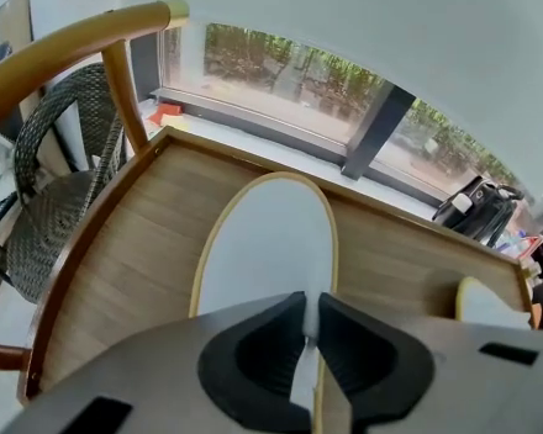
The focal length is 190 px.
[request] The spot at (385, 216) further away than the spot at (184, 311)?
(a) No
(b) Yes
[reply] (b) Yes
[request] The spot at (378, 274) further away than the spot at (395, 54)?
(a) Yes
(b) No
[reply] (b) No
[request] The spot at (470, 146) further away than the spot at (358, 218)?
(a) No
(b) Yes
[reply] (b) Yes
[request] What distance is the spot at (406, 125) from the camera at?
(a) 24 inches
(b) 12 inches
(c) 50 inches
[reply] (a) 24 inches
